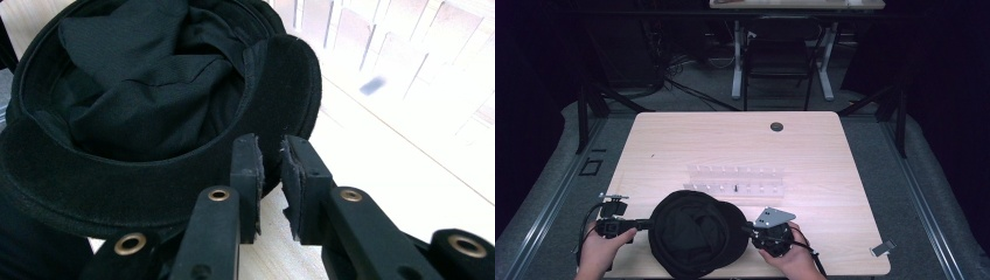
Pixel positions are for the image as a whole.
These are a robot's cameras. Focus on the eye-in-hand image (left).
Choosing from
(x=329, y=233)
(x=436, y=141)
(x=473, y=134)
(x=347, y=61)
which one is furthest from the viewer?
(x=347, y=61)

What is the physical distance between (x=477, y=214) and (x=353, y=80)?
0.124 metres

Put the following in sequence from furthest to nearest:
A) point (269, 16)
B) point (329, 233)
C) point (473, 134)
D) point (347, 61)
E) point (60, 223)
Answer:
1. point (269, 16)
2. point (347, 61)
3. point (473, 134)
4. point (60, 223)
5. point (329, 233)

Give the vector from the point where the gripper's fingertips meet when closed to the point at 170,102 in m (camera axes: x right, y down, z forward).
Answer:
(-0.063, -0.032, 0.068)

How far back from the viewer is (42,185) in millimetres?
130

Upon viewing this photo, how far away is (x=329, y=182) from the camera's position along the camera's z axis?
0.075 meters

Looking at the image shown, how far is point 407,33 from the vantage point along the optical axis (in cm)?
21.5

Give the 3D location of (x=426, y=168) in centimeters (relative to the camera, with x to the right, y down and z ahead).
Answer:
(13.0, 2.1, 18.2)

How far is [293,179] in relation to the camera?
0.085 metres

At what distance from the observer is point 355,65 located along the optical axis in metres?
0.200

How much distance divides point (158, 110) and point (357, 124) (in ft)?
0.507

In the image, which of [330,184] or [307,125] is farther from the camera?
[307,125]

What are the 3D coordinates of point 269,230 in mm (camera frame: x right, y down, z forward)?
(14, 57, 160)

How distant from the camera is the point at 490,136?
14.7 cm

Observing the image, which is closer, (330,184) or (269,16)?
(330,184)

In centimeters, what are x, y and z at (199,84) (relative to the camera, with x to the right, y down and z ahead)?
(-3.7, -4.2, 19.4)

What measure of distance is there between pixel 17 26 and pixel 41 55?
0.148 meters

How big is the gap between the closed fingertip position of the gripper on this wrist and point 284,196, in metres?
0.070

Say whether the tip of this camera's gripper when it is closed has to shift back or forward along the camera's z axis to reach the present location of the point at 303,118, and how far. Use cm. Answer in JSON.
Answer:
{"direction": "forward", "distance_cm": 3.6}

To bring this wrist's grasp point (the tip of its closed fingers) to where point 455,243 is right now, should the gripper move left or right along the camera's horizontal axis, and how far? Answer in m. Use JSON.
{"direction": "right", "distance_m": 0.039}

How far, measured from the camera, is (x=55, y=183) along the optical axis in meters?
0.135

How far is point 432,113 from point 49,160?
0.822 feet

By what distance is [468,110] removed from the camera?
0.150 m

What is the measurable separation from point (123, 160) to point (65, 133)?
0.159 ft

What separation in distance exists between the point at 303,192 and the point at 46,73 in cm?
23.9

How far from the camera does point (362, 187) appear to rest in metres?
0.175

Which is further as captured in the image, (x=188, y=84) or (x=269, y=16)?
(x=269, y=16)
